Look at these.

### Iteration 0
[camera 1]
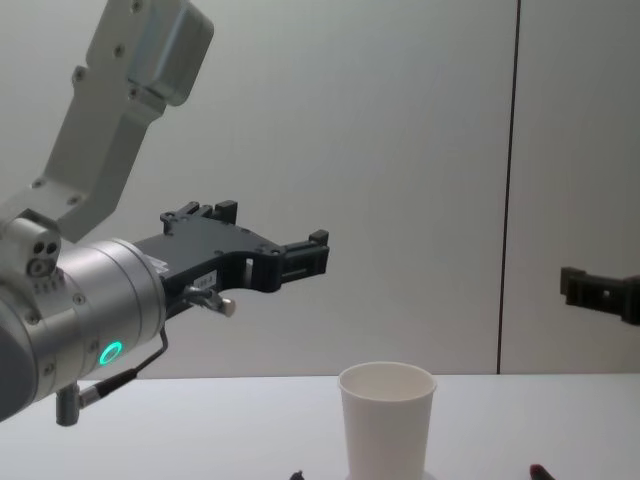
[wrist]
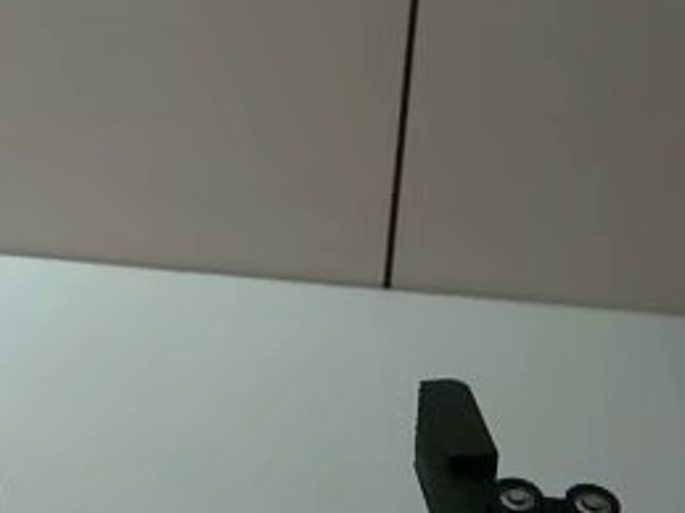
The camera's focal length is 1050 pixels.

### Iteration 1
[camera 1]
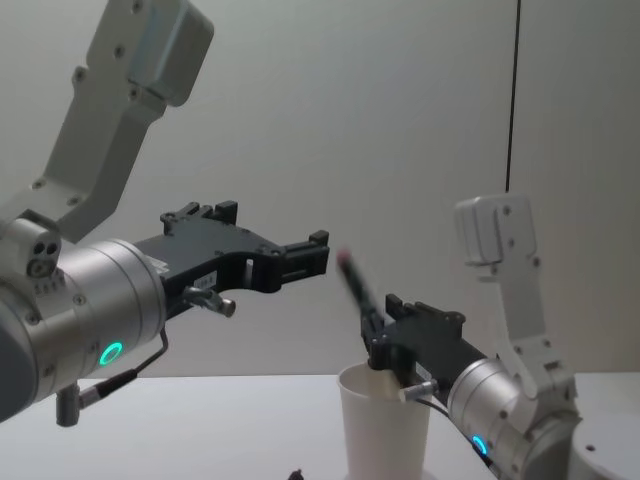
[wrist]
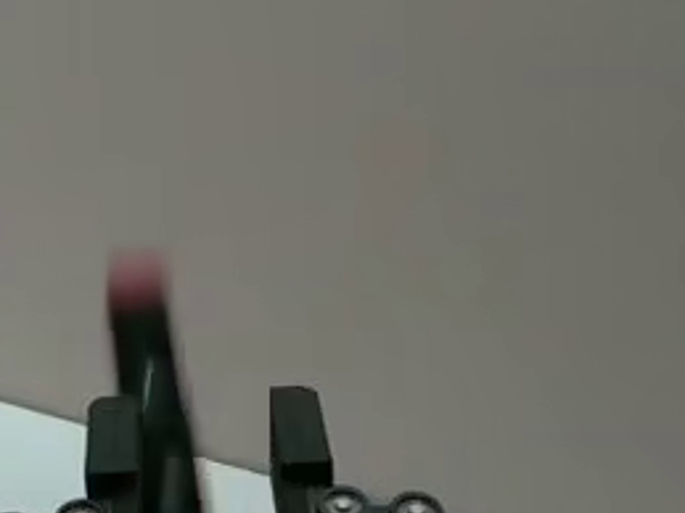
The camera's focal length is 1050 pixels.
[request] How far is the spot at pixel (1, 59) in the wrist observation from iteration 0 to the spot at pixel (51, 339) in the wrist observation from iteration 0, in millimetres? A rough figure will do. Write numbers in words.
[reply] one hundred sixty-one millimetres
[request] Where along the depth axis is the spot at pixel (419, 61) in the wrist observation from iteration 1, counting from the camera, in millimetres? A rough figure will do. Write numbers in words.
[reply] four hundred nineteen millimetres
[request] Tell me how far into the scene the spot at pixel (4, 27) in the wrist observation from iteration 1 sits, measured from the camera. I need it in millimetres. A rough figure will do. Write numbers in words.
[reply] four hundred fifty-seven millimetres
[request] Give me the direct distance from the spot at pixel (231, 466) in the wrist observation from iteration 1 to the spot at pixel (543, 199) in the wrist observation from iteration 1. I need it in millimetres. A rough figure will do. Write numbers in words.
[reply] one hundred ninety millimetres
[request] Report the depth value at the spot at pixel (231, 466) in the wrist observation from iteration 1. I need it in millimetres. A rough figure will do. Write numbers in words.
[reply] four hundred ninety-six millimetres
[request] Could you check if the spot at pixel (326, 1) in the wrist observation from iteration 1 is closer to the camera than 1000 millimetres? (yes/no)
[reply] yes
